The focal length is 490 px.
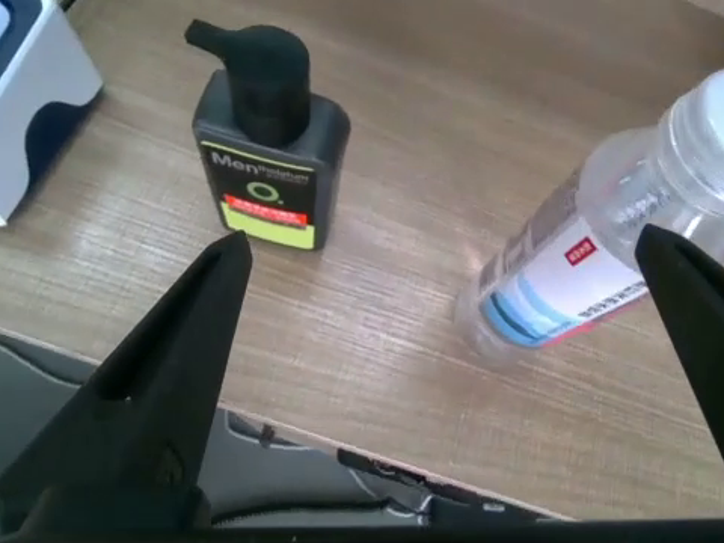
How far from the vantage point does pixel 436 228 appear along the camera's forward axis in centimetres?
33.1

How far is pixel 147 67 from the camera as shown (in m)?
0.34

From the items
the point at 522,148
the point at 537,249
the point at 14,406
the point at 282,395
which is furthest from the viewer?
the point at 14,406

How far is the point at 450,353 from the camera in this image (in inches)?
11.94

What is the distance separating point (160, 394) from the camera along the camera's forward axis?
77 mm

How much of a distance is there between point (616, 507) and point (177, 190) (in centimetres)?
33.0

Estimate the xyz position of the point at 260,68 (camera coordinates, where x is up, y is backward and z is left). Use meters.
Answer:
(0.077, -0.189, 0.038)

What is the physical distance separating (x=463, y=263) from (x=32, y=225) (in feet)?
0.85

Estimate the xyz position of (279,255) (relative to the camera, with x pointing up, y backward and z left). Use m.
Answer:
(0.010, -0.310, 0.050)

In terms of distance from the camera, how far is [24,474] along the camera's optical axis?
0.07 meters

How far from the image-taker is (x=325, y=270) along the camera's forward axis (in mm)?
311

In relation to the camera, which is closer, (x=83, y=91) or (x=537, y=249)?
(x=537, y=249)

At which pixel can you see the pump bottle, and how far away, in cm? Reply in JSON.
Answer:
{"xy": [261, 151], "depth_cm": 22.1}

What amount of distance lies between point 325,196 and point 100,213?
0.483ft

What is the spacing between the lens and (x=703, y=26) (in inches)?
16.96

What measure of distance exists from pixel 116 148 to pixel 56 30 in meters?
0.07

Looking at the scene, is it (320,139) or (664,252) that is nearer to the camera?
(664,252)

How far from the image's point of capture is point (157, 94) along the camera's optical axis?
33.4 centimetres

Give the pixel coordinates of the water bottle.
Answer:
(631, 225)
